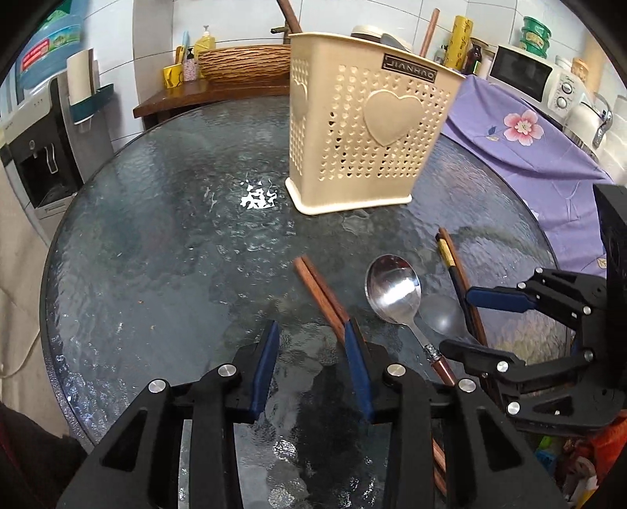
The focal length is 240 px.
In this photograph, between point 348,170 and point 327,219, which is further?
point 327,219

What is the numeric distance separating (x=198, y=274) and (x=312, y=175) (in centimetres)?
11.9

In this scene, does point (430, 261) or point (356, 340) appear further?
point (430, 261)

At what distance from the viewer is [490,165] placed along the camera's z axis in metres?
0.567

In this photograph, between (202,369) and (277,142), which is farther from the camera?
(277,142)

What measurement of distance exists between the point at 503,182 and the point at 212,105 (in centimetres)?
67.2

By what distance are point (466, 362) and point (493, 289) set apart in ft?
0.213

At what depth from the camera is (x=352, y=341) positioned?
0.325 ft

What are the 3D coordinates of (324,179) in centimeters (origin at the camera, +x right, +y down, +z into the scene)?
(1.0, -6.9, 19.2)

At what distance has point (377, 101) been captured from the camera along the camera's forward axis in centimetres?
13.9

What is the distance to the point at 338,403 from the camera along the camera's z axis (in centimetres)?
12.4

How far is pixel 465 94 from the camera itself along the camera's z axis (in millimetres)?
659

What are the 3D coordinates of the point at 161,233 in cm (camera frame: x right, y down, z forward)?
(-13.8, -2.7, 18.7)

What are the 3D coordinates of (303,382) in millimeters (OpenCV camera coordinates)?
(-5, 71, 131)

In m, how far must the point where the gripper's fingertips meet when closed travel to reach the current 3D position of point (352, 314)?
0.041

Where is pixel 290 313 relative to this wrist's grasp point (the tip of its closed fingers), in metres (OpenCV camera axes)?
(-0.015, -0.001, 0.027)

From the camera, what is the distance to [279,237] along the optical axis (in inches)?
7.80

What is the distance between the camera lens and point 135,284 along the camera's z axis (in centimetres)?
15.3

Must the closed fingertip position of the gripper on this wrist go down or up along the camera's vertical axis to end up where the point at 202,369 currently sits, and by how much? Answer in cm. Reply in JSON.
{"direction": "down", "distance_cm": 3.0}

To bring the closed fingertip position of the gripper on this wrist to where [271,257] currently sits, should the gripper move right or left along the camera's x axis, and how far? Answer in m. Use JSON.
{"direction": "left", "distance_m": 0.032}

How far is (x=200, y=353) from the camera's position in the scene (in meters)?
0.132

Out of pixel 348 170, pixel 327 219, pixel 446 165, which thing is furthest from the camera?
pixel 446 165

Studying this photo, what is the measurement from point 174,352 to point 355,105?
0.205m

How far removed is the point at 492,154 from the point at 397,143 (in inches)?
26.16

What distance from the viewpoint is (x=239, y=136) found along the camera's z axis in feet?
1.052

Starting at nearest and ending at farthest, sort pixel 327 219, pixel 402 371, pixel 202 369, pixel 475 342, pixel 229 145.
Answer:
pixel 402 371, pixel 202 369, pixel 475 342, pixel 327 219, pixel 229 145

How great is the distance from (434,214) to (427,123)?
0.112 metres
